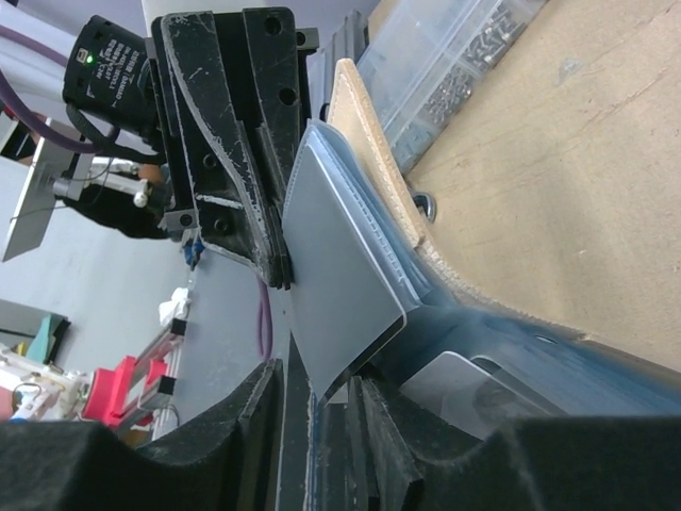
Prompt: If I'm looking through this camera, how far away is pixel <21, 284>?
A) 14.3 feet
B) 8.3 feet
C) 4.9 feet
D) 24.6 feet
Response: B)

Prompt: Out of pixel <76, 320> and pixel <586, 132>, which is closer in?
A) pixel <586, 132>
B) pixel <76, 320>
Response: A)

Prompt: Guess how far pixel <667, 307> is from the lens.
A) 1.2 feet
B) 0.7 feet
Response: B)

Prompt: how far apart pixel <586, 132> and pixel <76, 320>
A) 28.5 feet
B) 16.5 feet
C) 9.6 feet
Response: C)

Prompt: i need the depth for pixel <5, 323>
A) 13.2 feet
B) 8.1 feet
C) 35.3 feet
D) 21.6 feet
Response: B)

Prompt: Roughly how far is pixel <574, 208> from pixel <5, 323> in the actual scene?
A) 9.8 feet
B) 18.5 feet
Response: A)

